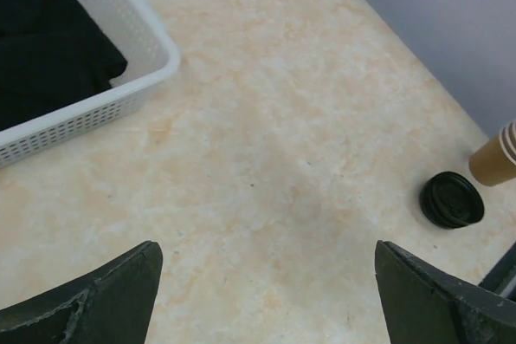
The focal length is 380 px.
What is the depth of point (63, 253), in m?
0.426
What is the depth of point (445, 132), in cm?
69.4
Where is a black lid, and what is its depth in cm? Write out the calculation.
Pixel: (450, 201)
Opposite edges: (434, 176), (464, 226)
Size in pixels = sqrt((464 - 434)**2 + (226 - 176)**2) = 58 px
Physical size ~ 8.8 cm
Distance from the camera = focal length * physical size / size in pixels = 380 * 8.8 / 58 = 57.7 cm
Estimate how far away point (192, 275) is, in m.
0.459
